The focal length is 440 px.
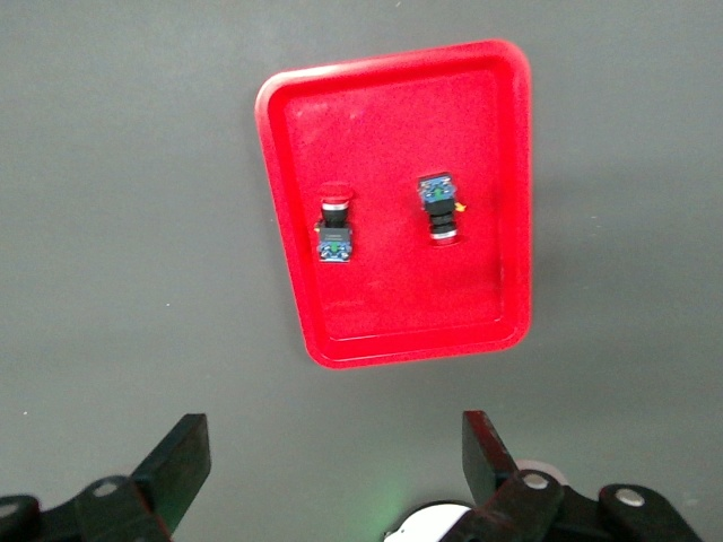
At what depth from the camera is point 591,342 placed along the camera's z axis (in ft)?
1.803

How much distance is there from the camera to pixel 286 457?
622 mm

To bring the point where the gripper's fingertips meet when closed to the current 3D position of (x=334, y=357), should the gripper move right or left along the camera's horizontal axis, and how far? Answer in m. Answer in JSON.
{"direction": "left", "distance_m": 0.026}

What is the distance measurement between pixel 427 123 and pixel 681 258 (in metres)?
0.339

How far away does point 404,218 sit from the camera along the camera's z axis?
49.1 centimetres

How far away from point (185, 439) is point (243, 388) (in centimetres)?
46.8

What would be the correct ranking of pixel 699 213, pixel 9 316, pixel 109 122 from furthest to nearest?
1. pixel 9 316
2. pixel 699 213
3. pixel 109 122

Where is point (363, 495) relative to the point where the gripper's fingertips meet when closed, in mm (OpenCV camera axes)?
(8, 264, 483)

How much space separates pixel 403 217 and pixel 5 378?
0.562 m

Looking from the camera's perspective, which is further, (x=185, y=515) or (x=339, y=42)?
(x=185, y=515)

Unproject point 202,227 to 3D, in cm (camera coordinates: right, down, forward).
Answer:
(-18.4, -5.5, 49.6)

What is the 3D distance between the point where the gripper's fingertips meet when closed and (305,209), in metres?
0.355

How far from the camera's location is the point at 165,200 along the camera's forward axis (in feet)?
1.588

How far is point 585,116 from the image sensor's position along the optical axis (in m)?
0.450

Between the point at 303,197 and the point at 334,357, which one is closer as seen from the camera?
the point at 303,197

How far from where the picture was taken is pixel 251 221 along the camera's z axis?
0.493m

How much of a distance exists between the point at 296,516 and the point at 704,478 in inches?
23.65

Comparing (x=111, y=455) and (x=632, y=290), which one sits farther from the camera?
(x=111, y=455)

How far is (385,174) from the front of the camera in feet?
1.551

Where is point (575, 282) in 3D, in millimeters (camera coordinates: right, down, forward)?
(251, 8, 520)

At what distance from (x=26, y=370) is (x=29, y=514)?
602mm

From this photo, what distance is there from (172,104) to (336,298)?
0.274 metres

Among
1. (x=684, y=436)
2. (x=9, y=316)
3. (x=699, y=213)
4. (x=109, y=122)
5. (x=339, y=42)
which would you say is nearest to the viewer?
(x=339, y=42)

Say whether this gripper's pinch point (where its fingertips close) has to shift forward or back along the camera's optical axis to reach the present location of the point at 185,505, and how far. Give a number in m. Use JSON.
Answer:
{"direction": "back", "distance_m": 0.034}

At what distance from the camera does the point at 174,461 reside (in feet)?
0.408

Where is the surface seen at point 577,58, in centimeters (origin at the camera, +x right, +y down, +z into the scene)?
(21.1, -21.6, 42.9)

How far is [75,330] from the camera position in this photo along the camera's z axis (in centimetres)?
54.5
